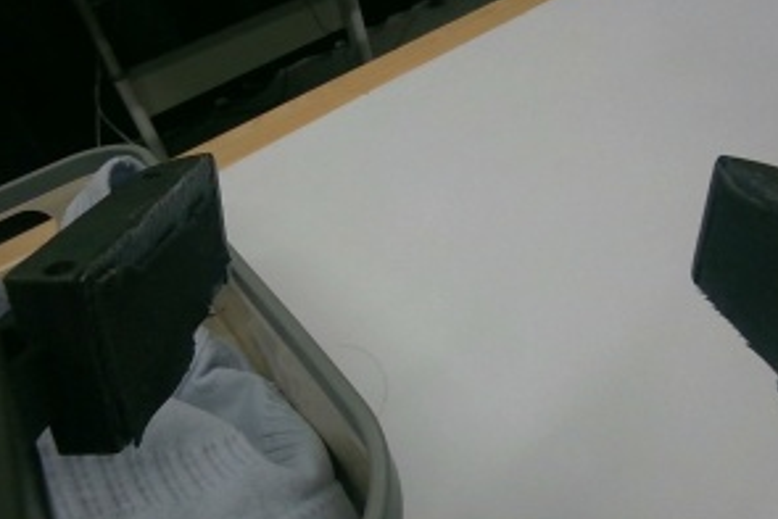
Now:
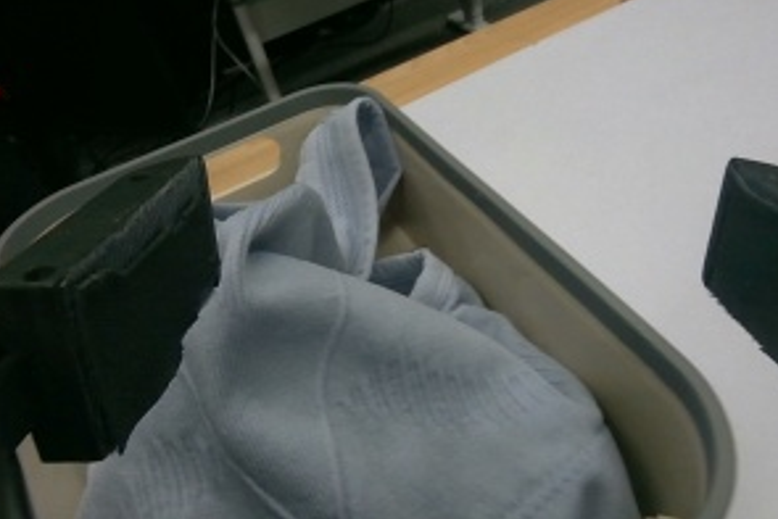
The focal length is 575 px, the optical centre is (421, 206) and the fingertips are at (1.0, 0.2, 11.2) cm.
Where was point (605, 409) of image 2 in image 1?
[337, 465]
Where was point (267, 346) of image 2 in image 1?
out of view
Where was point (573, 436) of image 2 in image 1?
[264, 506]
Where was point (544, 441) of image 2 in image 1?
[226, 517]
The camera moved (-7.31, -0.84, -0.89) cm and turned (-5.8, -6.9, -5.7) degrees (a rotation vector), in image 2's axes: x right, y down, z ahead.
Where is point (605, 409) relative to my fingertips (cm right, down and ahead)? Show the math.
In image 1: (337, 465)
Lens distortion: small
With the camera's turn undone = (337, 465) rotated by (5.8, 6.9, 5.7) degrees = (387, 390)
Parallax in x = 387 - 605 = -218 px
Pixels from centre = 387 - 421 = -34 px
Depth = (focal length × move right - pixels from centre × move ahead) / parallax = (575 × (-7.31) - (-34) × (-0.89)) / (-218) = (-4203.25 - 30.26) / (-218) = -4233.51 / (-218) = 19.4 cm
Right of the camera = (x - centre x) × depth / focal length = (605 - 421) × 19.4 / 575 = 6.2 cm
Down from the camera = (y - centre y) × depth / focal length = (409 - 206) × 19.4 / 575 = 6.8 cm
Offset = (right, down, depth) - fingertips = (6.2, 6.8, 19.4) - (1.0, 0.2, 11.2) = (5.2, 6.6, 8.2) cm
Is that point where the fingertips would close? no
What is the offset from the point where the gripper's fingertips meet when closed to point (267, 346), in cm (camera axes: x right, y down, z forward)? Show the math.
In image 1: out of view, so can't triangulate
Depth by eye ≈ 13.1 cm
Right of the camera = (x - centre x) × depth / focal length = (267 - 421) × 13.1 / 575 = -3.5 cm
Down from the camera = (y - centre y) × depth / focal length = (346 - 206) × 13.1 / 575 = 3.2 cm
Offset = (right, down, depth) - fingertips = (-3.5, 3.2, 13.1) - (1.0, 0.2, 11.2) = (-4.5, 3.0, 1.9) cm
Is that point where the fingertips would close? no
